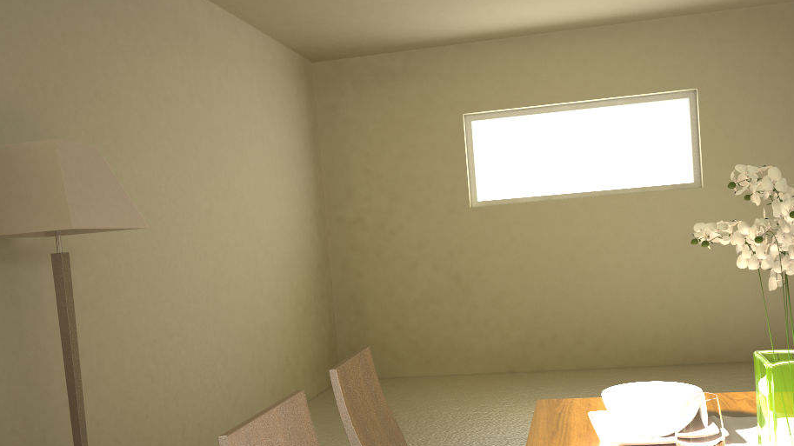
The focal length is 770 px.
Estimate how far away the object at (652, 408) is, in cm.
184.4
